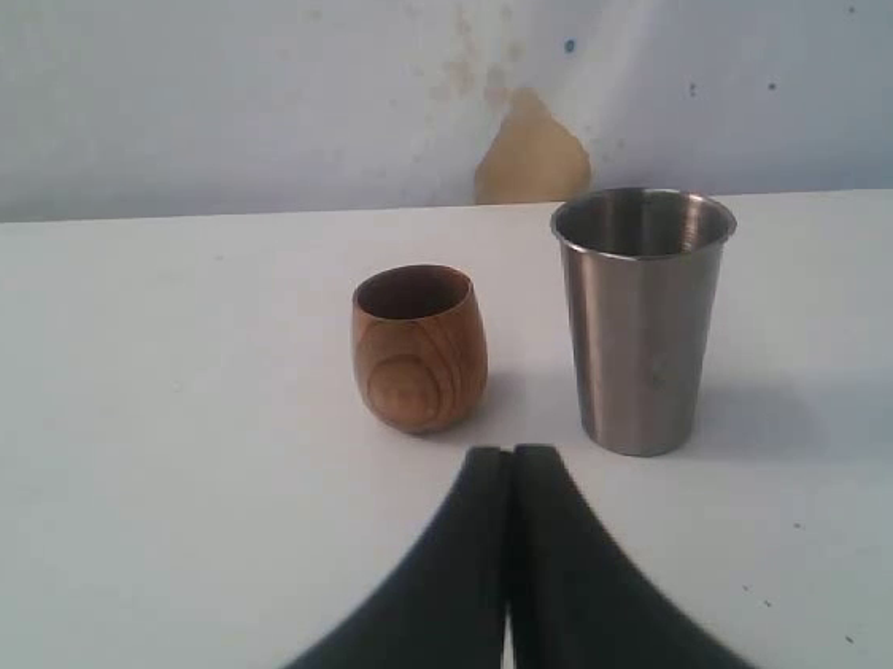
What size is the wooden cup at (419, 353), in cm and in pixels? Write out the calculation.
Real span ≈ 9.3 cm
Edges: (411, 265), (427, 432)
Apparent span = √((427 − 411)² + (432 − 265)²) = 168 px
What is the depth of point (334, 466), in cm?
39.9
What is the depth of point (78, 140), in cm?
71.0
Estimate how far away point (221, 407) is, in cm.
45.0
